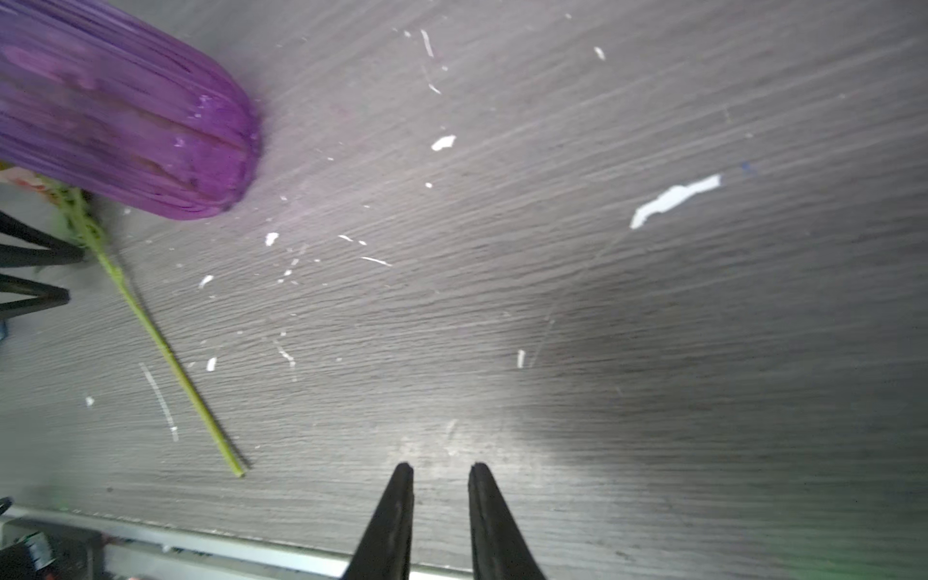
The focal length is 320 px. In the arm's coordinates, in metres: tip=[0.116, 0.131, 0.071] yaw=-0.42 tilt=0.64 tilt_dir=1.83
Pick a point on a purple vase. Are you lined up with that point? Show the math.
Purple vase: pixel (127, 117)
Going straight down, the gripper lands at: (503, 404)
Gap right in the picture ≈ -0.196 m
Gap up in the picture ≈ 0.145 m
Picture right, in the arm's axes = (cos(yaw), sin(yaw)) = (cos(-0.42), sin(-0.42)) = (0.913, -0.408)
Picture up, in the arm's axes = (-sin(yaw), cos(yaw)) = (0.408, 0.913)
Move = gap right · picture right + gap up · picture up = -0.196 · (0.913, -0.408) + 0.145 · (0.408, 0.913) = (-0.120, 0.212) m
Target = tip + move = (0.116, 0.131) + (-0.120, 0.212) = (-0.004, 0.343) m
Length of the move = √((-0.120)² + 0.212²) = 0.244 m
Lined up (within 0.02 m)? 0.244 ≥ 0.02, so no
